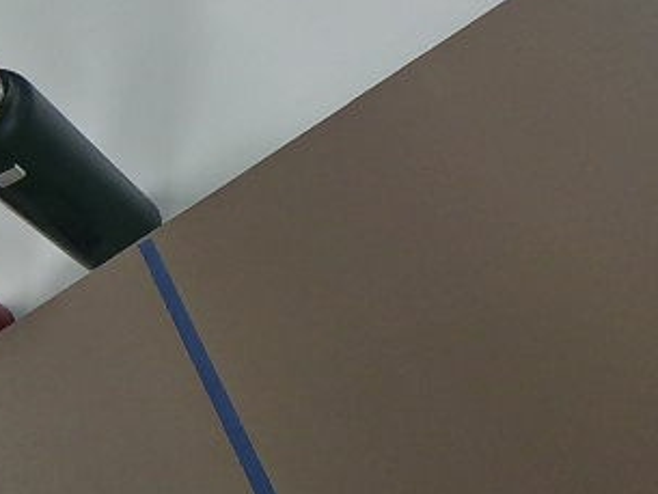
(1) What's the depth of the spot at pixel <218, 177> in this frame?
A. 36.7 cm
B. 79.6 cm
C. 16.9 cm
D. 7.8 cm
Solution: B.
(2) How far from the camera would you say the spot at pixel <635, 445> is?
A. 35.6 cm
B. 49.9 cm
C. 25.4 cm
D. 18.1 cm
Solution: B.
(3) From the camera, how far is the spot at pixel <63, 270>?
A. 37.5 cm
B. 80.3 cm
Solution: B.
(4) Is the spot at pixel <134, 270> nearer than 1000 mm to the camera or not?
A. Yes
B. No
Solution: A.
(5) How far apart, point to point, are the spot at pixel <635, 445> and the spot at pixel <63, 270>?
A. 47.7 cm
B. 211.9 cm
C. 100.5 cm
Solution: A.
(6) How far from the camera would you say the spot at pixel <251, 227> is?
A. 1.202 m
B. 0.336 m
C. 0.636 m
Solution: C.
